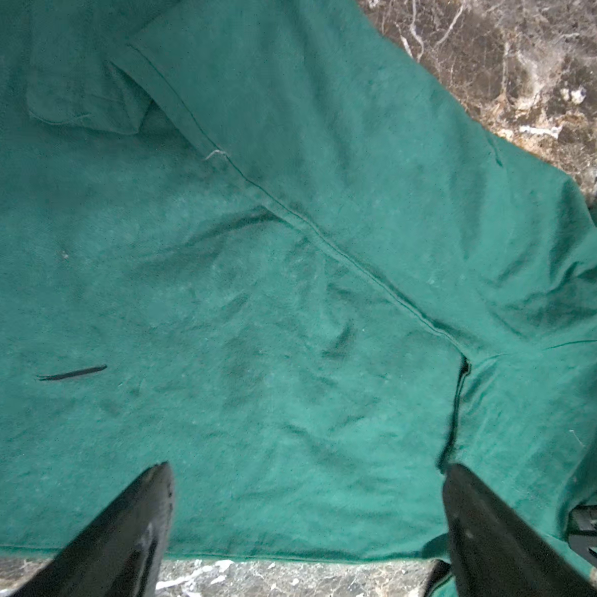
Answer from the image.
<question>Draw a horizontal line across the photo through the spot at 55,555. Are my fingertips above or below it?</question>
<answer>Above</answer>
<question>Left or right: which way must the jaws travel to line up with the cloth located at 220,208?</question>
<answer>Left</answer>
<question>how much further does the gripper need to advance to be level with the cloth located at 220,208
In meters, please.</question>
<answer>0.139 m</answer>
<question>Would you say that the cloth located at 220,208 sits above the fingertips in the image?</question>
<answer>Yes</answer>
